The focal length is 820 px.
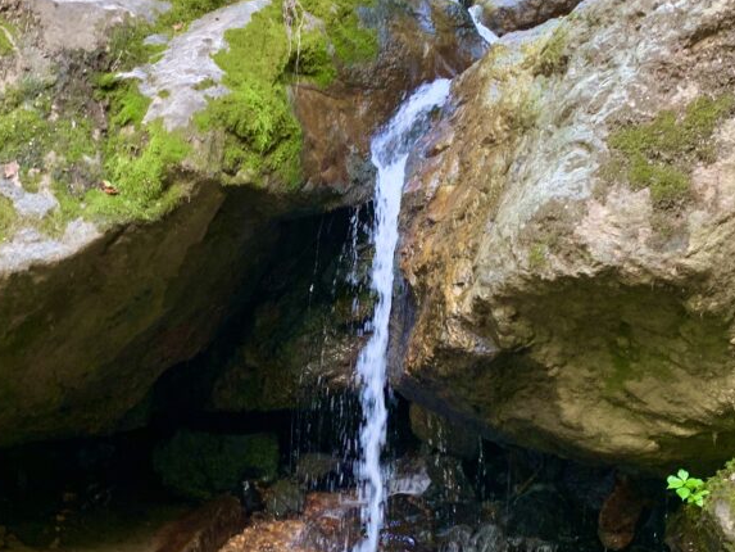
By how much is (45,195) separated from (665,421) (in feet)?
10.5

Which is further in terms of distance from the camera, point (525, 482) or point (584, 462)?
point (525, 482)

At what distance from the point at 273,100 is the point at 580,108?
1.70 m

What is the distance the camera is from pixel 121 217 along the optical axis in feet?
13.3

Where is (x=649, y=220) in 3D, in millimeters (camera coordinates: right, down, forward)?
(1198, -238, 3557)

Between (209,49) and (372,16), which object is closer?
(209,49)

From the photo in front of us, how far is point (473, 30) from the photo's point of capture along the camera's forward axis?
21.9 feet

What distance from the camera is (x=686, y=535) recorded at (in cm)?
424

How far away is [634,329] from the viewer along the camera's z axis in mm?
3858

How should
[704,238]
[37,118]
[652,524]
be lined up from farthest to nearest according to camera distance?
1. [652,524]
2. [37,118]
3. [704,238]

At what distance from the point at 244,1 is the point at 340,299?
2.21 meters

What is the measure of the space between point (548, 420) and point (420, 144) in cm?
194

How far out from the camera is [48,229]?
3.94 meters

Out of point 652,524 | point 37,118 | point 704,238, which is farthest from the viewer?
point 652,524

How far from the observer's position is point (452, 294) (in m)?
4.20

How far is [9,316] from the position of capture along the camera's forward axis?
4.02 m

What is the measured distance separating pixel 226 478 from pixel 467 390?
10.1 feet

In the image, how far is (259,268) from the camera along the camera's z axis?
6.00 m

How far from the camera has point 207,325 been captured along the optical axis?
5.92 m

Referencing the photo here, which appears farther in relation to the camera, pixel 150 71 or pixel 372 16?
pixel 372 16

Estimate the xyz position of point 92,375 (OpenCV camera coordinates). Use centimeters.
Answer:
(-172, 62, 510)

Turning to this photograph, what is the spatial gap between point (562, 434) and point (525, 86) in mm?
1877

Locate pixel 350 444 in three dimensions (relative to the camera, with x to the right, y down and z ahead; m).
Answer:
(-0.14, 1.38, 6.76)
